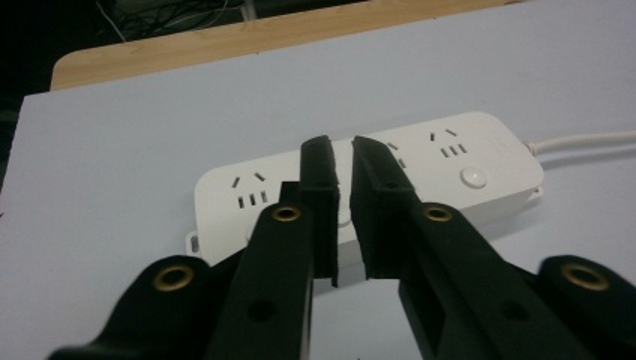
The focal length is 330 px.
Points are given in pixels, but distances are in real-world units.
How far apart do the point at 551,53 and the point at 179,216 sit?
38.1cm

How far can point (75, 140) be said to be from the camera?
0.246m

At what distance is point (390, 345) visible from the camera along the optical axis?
165 millimetres

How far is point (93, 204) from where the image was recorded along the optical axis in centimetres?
21.2

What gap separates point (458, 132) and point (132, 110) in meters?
0.250

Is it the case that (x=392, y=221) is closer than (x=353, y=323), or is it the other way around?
(x=392, y=221)

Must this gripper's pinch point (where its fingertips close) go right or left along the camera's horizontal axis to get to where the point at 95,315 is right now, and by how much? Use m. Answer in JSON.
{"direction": "left", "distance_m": 0.123}

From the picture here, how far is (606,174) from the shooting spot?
23.5 centimetres

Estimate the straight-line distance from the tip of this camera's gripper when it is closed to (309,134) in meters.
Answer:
0.148

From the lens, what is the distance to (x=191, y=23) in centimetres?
168.8

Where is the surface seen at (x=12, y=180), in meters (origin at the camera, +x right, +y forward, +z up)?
(-0.211, 0.224, 0.000)

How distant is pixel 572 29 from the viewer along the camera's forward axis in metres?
0.359

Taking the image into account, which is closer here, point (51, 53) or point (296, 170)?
point (296, 170)

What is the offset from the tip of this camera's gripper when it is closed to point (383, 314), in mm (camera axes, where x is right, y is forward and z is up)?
(30, 66, -76)

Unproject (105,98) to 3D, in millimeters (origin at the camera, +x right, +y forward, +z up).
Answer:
(-180, 273, 69)

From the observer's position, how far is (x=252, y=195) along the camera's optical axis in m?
0.179

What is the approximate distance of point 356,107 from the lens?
0.271 meters

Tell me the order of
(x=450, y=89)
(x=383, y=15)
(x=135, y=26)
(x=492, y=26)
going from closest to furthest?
1. (x=450, y=89)
2. (x=492, y=26)
3. (x=383, y=15)
4. (x=135, y=26)

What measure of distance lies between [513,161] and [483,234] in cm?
4.8

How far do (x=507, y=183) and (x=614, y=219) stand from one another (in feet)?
0.305

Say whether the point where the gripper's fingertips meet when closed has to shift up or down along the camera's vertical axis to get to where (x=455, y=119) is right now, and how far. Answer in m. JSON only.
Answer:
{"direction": "up", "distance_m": 0.036}

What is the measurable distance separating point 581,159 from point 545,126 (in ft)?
0.121

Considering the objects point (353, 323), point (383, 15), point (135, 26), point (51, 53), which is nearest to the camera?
point (353, 323)

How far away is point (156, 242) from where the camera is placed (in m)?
0.197

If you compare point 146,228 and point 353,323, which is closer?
point 353,323

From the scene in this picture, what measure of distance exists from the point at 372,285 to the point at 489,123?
131 millimetres

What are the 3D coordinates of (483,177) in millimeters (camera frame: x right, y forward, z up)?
(95, 186, 1)
